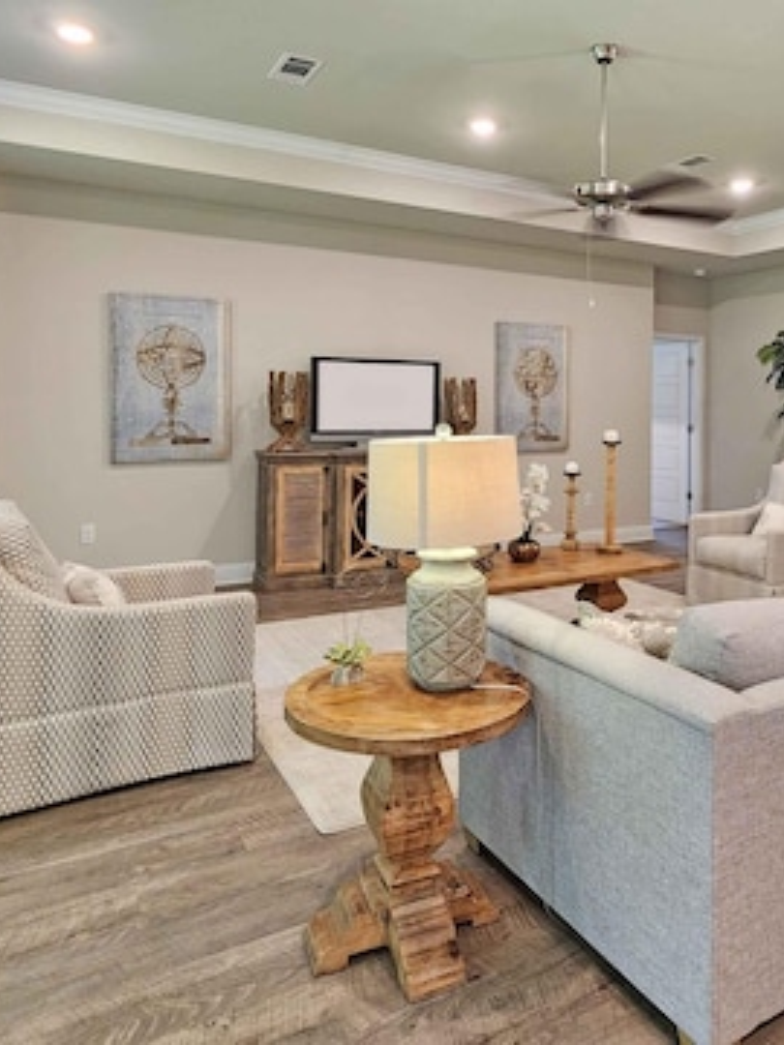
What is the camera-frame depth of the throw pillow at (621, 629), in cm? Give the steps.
Edge pixels: (572, 621), (678, 630)
Actual size across the line of sight ≈ 27.7 cm
Apparent size = √((678 − 572)² + (630 − 621)²) = 106 px
Focal length ≈ 850 px
Distance from the camera = focal length × actual size ÷ apparent size = 850 × 27.7 ÷ 106 = 222.1 cm
